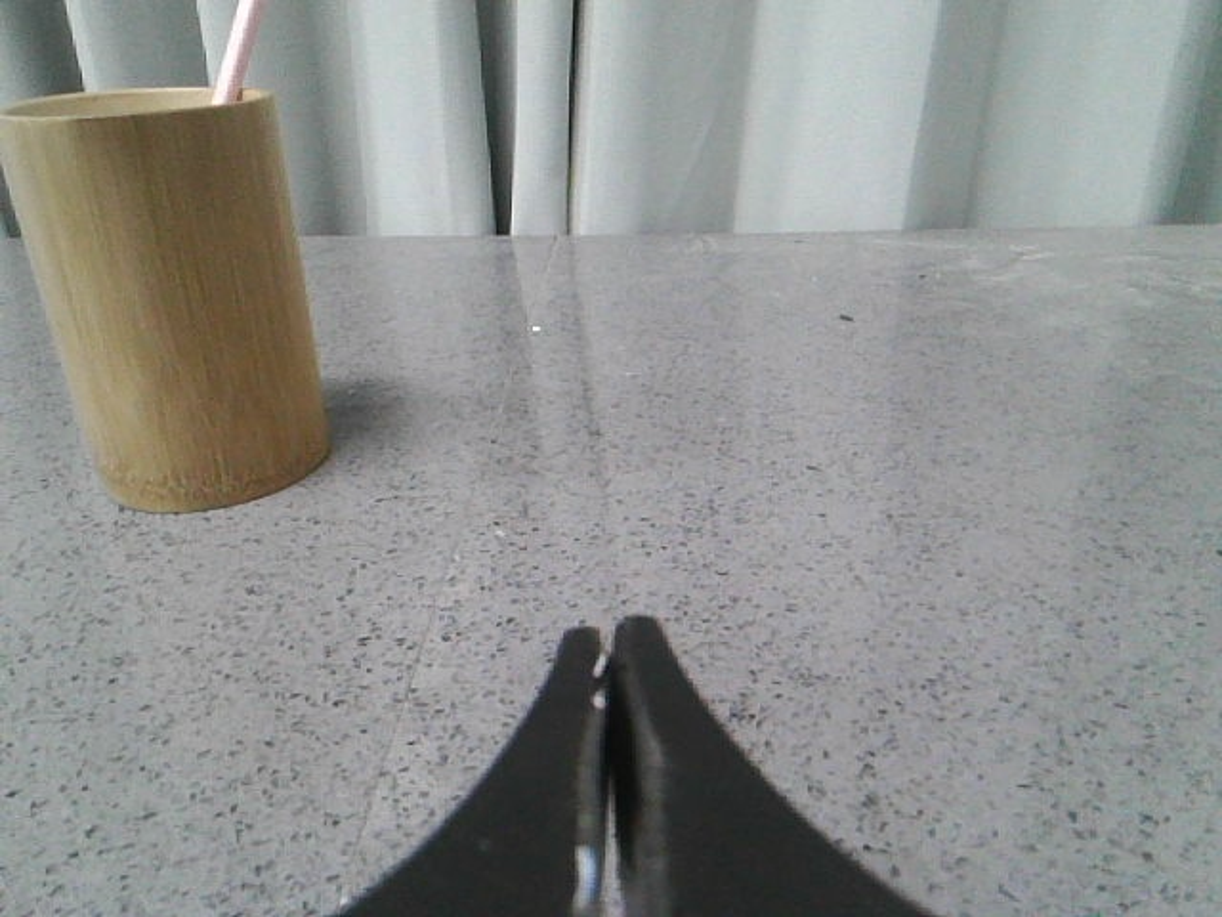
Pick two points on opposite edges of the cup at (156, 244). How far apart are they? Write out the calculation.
Real size ≈ 14.7 cm
Edge pixels: (131, 90), (201, 509)
Size in the image = sqrt((201 - 131)^2 + (509 - 90)^2) = 425 px
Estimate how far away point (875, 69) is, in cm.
62.4
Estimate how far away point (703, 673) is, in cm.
24.1
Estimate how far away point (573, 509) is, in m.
0.32
